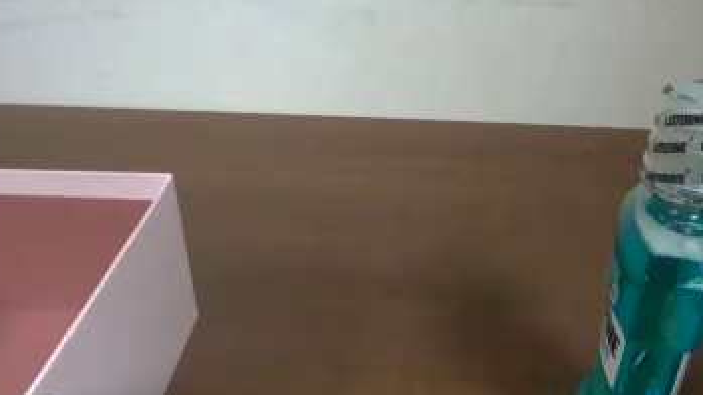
Looking at this photo, what's the depth of point (x=285, y=345), in meters? Format: JSON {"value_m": 0.36}
Measure point (x=377, y=148) to point (x=97, y=65), straight line. Report lengths in meters. Format: JSON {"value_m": 0.29}
Depth to point (x=250, y=271), please. Report lengths in meters. Format: JSON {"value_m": 0.42}
How far apart are point (x=609, y=67) and point (x=285, y=345) in real space, point to point, in meters? Format: JSON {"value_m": 0.40}
